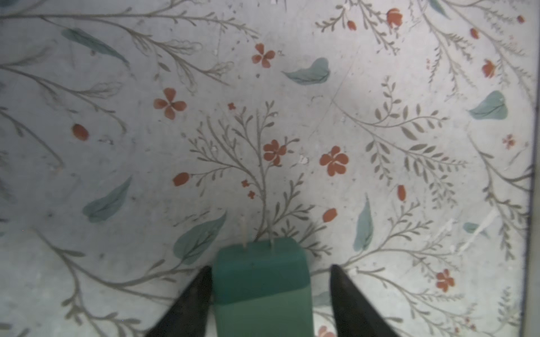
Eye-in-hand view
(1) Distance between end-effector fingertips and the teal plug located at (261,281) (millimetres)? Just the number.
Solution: 17
